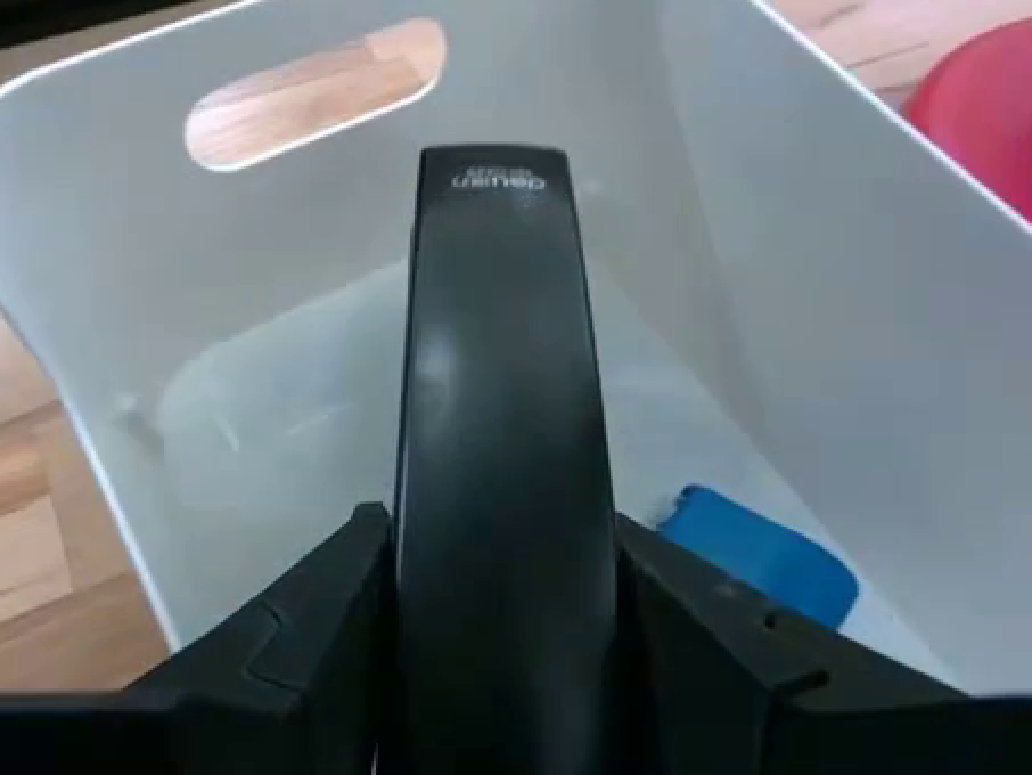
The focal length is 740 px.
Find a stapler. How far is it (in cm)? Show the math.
Pixel: (493, 406)
Edge pixels: (397, 478), (611, 478)
Apparent size = 611 - 397 = 214 px
Actual size ≈ 2.7 cm
Distance = focal length * actual size / apparent size = 740 * 2.7 / 214 = 9.3 cm
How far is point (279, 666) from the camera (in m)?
0.062
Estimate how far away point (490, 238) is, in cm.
11.7
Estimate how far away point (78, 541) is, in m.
0.165
